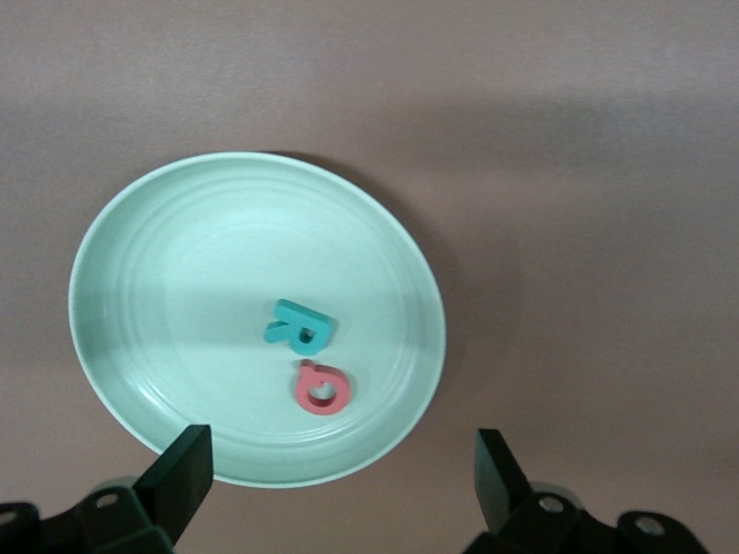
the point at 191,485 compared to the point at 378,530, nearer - The point at 191,485.
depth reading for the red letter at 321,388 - 27.2cm.
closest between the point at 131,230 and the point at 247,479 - The point at 131,230.
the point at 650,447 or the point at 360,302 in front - The point at 360,302.
